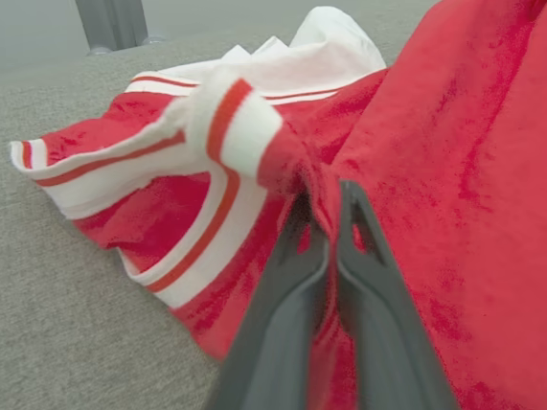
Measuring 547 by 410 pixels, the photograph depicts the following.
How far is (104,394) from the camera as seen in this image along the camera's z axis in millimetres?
151

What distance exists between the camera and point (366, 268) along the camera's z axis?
8.1 cm

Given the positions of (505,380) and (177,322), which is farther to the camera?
(177,322)

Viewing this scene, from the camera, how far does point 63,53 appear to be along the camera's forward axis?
1.912 ft

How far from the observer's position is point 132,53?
33.8cm

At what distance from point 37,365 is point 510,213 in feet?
0.565

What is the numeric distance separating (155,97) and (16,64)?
0.421m

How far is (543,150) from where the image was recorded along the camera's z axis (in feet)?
0.599

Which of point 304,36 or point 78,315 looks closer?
point 78,315

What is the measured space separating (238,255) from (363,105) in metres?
0.114

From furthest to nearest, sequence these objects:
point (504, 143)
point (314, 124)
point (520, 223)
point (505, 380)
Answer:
point (314, 124) > point (504, 143) > point (520, 223) > point (505, 380)

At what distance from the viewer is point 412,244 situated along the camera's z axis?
0.560 feet

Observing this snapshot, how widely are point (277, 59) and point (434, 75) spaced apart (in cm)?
9.3

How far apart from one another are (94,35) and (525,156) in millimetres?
556

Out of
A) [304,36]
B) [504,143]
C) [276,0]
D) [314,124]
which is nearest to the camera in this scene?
[504,143]

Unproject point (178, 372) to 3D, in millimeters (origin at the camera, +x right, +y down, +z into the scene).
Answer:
(-30, 53, 156)

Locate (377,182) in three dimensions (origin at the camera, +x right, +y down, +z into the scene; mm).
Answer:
(40, -9, 175)

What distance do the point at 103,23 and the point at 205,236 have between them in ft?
1.723

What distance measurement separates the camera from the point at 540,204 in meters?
0.169

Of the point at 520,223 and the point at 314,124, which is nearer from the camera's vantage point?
the point at 520,223

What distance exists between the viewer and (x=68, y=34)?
57.2 centimetres

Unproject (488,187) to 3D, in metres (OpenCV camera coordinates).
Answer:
(0.085, -0.007, 0.179)

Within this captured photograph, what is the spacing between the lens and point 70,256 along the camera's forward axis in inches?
7.41
